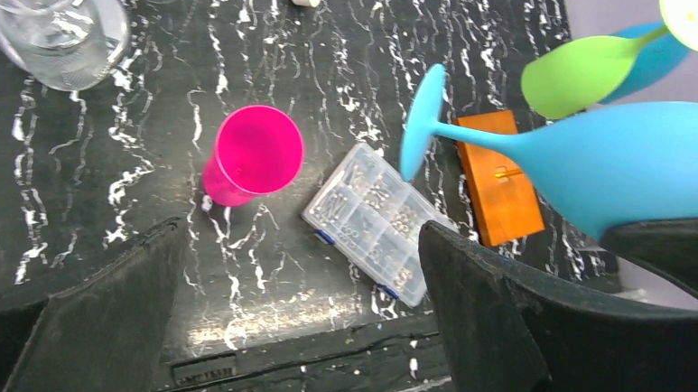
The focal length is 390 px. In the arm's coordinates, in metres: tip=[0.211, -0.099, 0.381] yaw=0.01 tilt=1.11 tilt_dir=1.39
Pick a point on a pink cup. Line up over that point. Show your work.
Pink cup: pixel (252, 168)
Where the gripper would land: (202, 250)
Gap right in the picture: about 0.044 m
Gap up in the picture: about 0.091 m
Picture right, in the arm's axes = (cos(yaw), sin(yaw)) = (cos(0.01), sin(0.01)) = (1.000, 0.010)
Picture up, in the arm's axes = (-sin(yaw), cos(yaw)) = (-0.010, 1.000)
Move = gap right * picture right + gap up * picture up = 0.044 * (1.000, 0.010) + 0.091 * (-0.010, 1.000) = (0.043, 0.091) m
New position = tip + move = (0.211, -0.099) + (0.043, 0.091) = (0.254, -0.008) m
Length of the move = sqrt(0.043^2 + 0.091^2) = 0.101 m
Already lined up (within 0.02 m)? 0.101 >= 0.02, so no
